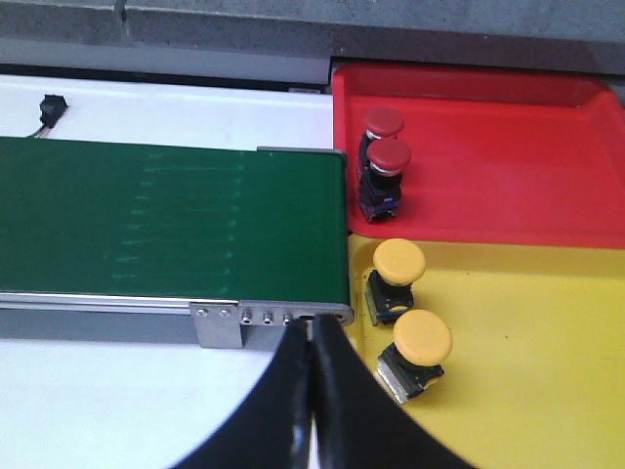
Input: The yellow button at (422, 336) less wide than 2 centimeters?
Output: no
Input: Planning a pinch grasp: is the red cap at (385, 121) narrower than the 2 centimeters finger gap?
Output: no
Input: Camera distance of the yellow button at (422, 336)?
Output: From the viewpoint of this photo, the yellow button at (422, 336) is 31.1 centimeters away.
